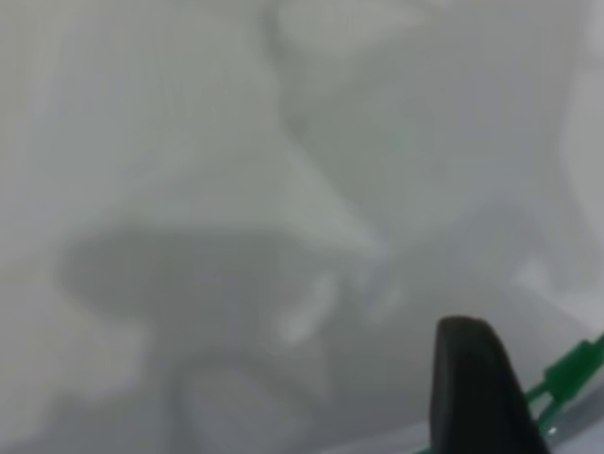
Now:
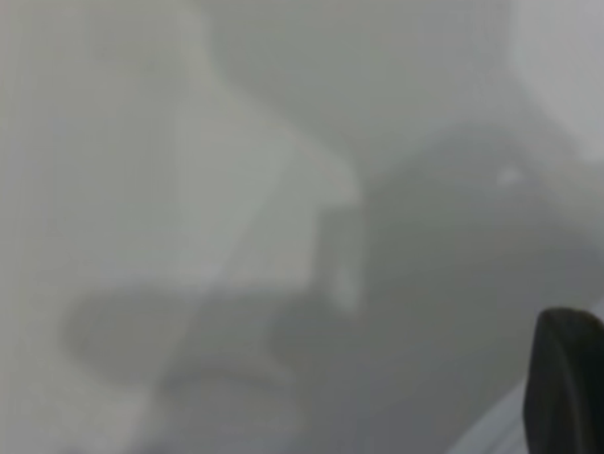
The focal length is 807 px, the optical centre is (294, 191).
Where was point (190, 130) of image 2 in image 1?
[225, 125]
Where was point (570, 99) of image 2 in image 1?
[577, 153]
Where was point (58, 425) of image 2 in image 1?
[65, 373]
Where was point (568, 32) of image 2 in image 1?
[587, 90]
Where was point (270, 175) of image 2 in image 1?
[290, 178]
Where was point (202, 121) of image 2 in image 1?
[237, 118]
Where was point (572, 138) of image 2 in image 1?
[574, 189]
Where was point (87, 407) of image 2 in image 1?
[93, 360]
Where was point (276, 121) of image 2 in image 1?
[304, 129]
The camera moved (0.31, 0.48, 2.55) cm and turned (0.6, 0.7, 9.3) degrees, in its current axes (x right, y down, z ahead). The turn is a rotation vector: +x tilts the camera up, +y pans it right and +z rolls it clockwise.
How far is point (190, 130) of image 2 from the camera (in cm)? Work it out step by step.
Same point in image 1: (225, 125)
Lens distortion: small
Without the rotation = (225, 125) rotated by (-0.6, -0.7, -9.3) degrees = (206, 146)
Disparity in x = 206 − 190 = 16 px
Pixels from centre = 206 − 294 = -88 px
Depth = (focal length × move right − pixels from centre × move ahead) ÷ disparity = (807 × 0.31 − (-88) × 2.55) ÷ 16 = (250.17 − (-224.4)) ÷ 16 = 474.57 ÷ 16 = 29.7 cm
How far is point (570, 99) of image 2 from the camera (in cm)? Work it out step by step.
Same point in image 1: (577, 153)
Lens distortion: small
Without the rotation = (577, 153) rotated by (-0.6, -0.7, -9.3) degrees = (557, 117)
Disparity in y = 117 − 99 = 18 px
Pixels from centre = 117 − 191 = -74 px
Depth = (focal length × move down − pixels from centre × move ahead) ÷ disparity = (807 × 0.48 − (-74) × 2.55) ÷ 18 = (387.36 − (-188.7)) ÷ 18 = 576.06 ÷ 18 = 32.0 cm
